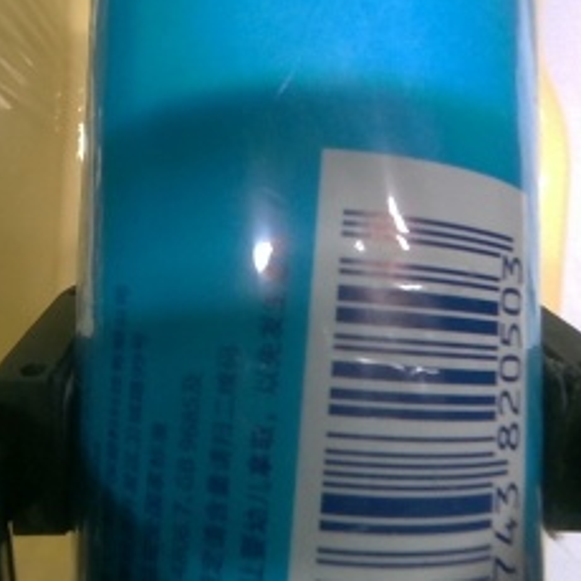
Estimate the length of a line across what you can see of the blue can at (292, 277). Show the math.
Physical size ≈ 5.4 cm
Opposite edges: (92, 277), (534, 277)
Apparent size = 534 - 92 = 442 px
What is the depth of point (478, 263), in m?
0.061
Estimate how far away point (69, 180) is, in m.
0.268
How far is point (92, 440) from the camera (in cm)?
6.8
